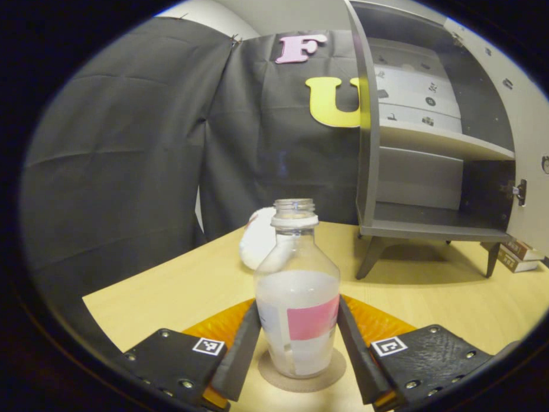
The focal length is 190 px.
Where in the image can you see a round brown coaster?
(335, 373)

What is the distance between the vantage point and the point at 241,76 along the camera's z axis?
0.80m

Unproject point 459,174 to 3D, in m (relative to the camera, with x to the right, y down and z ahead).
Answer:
(0.563, -0.117, 0.364)

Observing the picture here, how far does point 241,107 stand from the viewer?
0.83 meters

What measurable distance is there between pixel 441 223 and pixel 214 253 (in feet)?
1.84

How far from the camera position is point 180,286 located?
0.32 m

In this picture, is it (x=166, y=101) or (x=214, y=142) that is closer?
(x=166, y=101)

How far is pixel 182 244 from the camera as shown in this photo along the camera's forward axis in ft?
2.91

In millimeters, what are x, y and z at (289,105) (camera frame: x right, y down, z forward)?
(56, -531, 765)

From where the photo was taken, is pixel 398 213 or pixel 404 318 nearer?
pixel 404 318

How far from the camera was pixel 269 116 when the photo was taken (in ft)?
2.63

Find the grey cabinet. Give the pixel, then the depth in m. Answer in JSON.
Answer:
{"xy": [424, 228], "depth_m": 0.249}

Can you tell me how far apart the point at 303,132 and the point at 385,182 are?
458mm

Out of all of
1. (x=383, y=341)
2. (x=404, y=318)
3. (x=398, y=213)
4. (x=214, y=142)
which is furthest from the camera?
(x=214, y=142)

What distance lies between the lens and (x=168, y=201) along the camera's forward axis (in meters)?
0.80

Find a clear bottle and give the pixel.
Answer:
[296, 299]

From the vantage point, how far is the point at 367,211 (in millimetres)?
274

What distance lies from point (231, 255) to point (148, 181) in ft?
1.82

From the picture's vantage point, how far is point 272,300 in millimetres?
102

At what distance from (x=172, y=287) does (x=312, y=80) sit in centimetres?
101.8

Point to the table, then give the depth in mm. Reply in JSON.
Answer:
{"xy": [158, 299], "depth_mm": 268}
